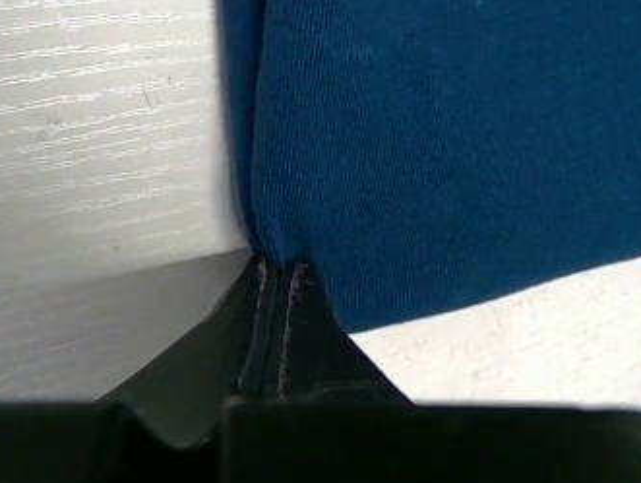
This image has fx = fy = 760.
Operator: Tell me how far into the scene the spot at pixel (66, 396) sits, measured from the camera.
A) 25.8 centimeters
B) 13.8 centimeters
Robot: B
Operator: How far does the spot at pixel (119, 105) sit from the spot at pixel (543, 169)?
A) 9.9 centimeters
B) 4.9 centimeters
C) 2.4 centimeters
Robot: A
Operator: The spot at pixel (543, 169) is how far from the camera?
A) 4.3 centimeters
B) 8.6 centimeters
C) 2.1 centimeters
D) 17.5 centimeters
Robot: D
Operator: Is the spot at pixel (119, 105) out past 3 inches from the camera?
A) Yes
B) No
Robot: A
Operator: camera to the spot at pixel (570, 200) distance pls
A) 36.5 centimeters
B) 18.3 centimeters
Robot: B
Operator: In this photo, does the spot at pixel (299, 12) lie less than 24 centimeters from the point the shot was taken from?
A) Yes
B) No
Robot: A
